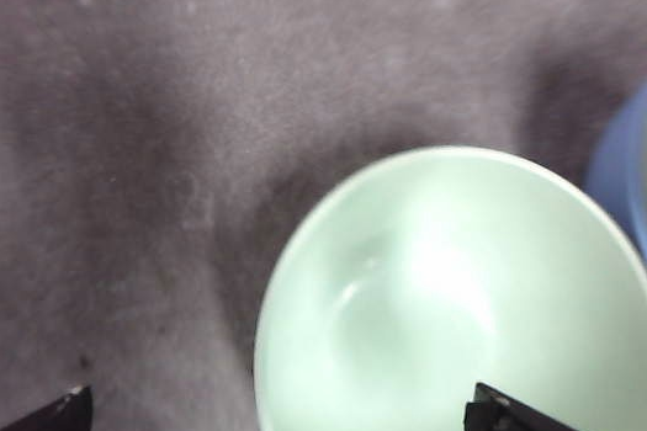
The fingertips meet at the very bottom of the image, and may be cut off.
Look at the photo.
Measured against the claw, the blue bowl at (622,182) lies right.
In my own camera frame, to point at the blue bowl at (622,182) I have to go up.
